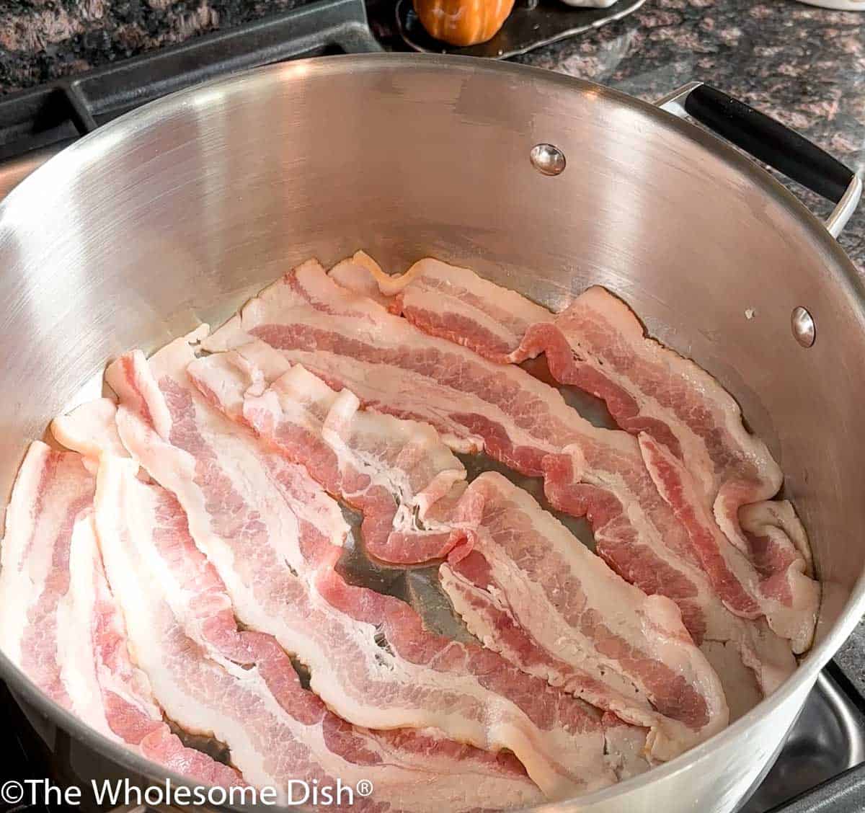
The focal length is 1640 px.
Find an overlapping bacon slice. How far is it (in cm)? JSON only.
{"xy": [648, 410], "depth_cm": 55.7}
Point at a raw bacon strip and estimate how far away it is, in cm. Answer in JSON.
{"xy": [301, 385], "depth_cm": 56.0}
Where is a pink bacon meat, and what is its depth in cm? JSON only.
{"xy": [459, 398], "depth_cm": 56.5}
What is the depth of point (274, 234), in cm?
58.1
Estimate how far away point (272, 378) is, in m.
0.57
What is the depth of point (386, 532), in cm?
53.0
